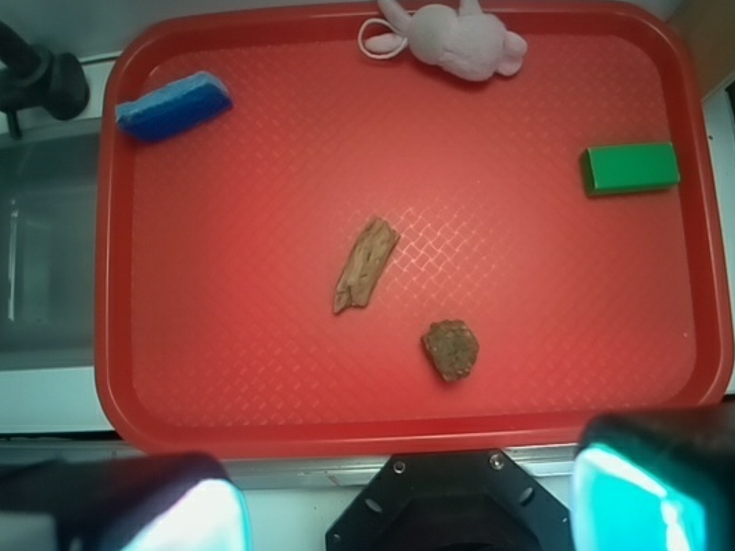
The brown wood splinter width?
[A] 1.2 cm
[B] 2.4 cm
B
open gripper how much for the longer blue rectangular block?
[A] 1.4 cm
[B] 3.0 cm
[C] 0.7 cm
B
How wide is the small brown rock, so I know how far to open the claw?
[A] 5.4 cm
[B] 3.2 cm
B
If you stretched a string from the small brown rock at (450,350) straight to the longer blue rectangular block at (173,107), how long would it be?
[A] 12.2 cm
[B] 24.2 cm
B
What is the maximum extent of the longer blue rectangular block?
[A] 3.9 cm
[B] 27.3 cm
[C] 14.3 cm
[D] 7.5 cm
D
